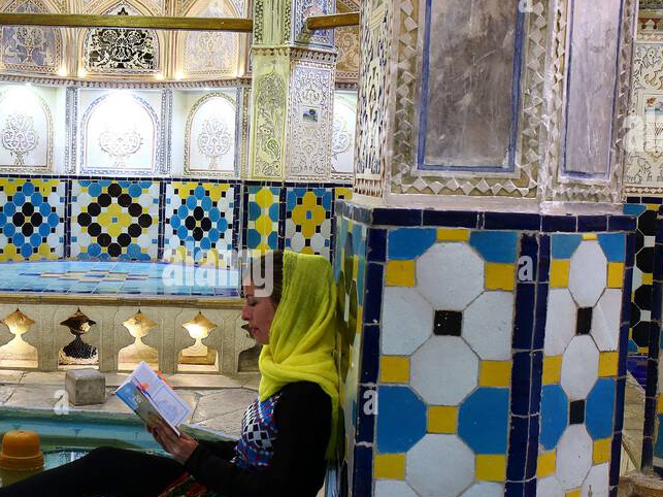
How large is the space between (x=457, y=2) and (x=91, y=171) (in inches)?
436

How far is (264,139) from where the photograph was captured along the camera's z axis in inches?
404

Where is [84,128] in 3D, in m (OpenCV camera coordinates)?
(-3.01, -1.46, 13.77)

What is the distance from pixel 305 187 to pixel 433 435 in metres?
7.37

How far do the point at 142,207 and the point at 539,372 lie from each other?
35.8 ft

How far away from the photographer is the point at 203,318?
9555 mm

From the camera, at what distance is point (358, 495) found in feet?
10.1

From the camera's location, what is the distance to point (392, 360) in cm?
307

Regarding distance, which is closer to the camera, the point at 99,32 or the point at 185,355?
the point at 185,355

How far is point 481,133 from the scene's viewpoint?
3.14 meters

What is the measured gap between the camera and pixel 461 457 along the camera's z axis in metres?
3.09

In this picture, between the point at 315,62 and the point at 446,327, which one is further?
the point at 315,62

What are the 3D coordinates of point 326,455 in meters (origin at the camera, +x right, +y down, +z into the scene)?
(-0.02, 0.64, 3.50)

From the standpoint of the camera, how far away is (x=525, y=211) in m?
3.09

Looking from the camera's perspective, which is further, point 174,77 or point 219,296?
point 174,77

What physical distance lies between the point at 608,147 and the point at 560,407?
2.48ft

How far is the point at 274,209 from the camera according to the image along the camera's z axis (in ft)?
33.8

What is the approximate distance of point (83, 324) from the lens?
9.80 m

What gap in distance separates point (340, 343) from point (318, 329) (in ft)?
0.27

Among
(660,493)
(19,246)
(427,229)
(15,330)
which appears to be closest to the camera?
(427,229)

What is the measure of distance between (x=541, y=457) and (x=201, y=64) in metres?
11.2

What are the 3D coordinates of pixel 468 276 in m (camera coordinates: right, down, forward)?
(0.36, 0.08, 3.06)

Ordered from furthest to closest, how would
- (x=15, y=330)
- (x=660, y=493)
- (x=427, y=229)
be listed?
1. (x=15, y=330)
2. (x=660, y=493)
3. (x=427, y=229)
